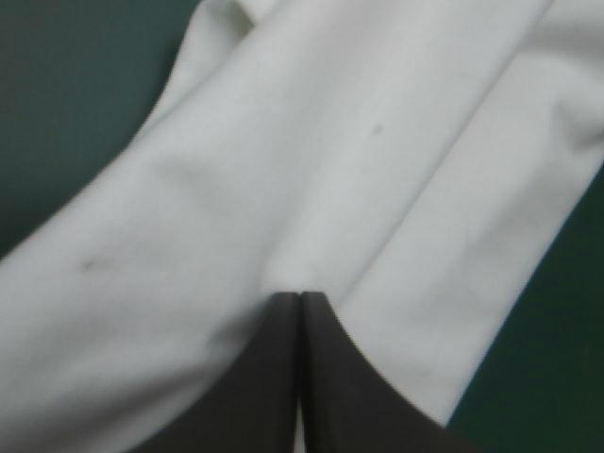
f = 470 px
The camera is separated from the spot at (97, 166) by 11 cm.
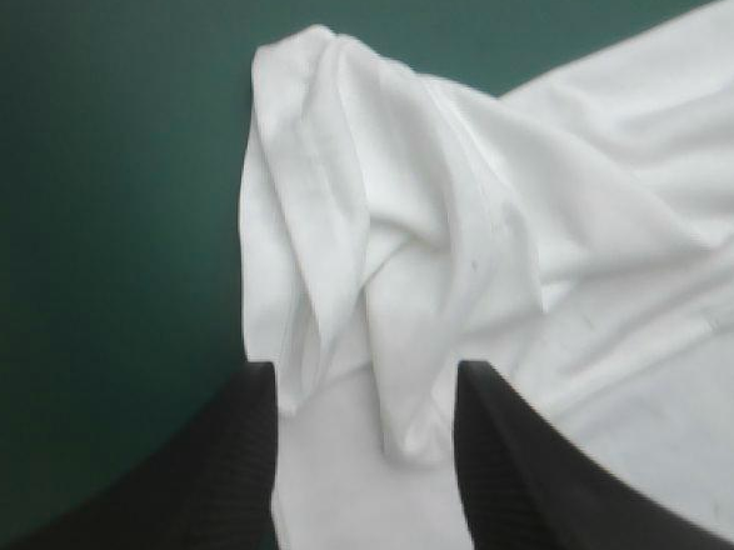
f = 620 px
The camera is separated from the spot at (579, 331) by 29 cm.
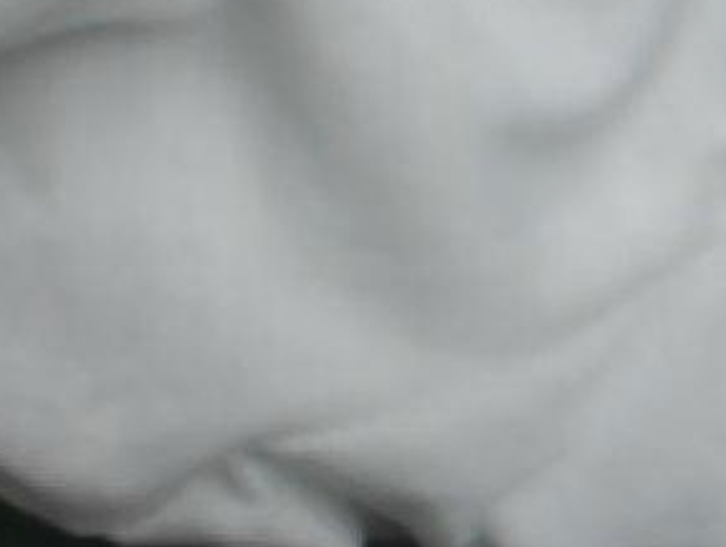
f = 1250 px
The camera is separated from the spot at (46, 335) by 10 cm.
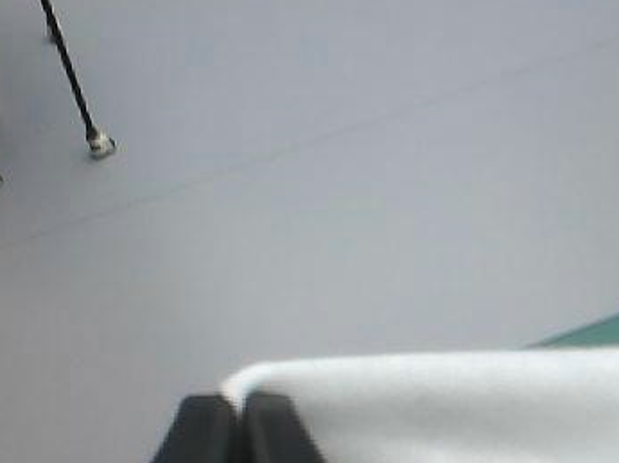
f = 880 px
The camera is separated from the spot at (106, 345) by 189 cm.
